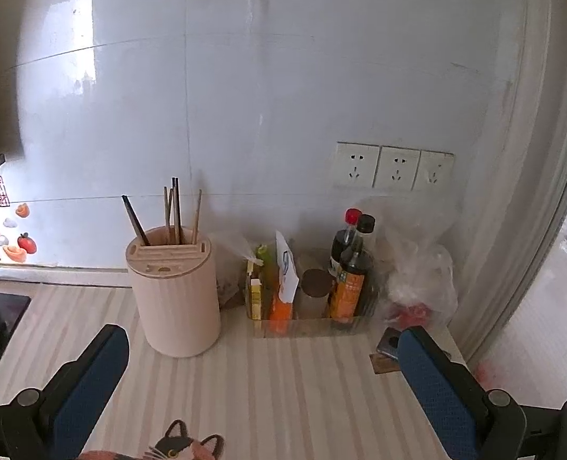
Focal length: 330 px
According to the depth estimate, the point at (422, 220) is 645 mm from the camera.
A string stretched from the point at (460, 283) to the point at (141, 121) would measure 718 mm.
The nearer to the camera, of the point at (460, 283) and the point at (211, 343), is the point at (211, 343).
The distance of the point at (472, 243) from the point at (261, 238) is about 450 mm.
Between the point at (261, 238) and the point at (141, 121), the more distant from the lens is the point at (261, 238).
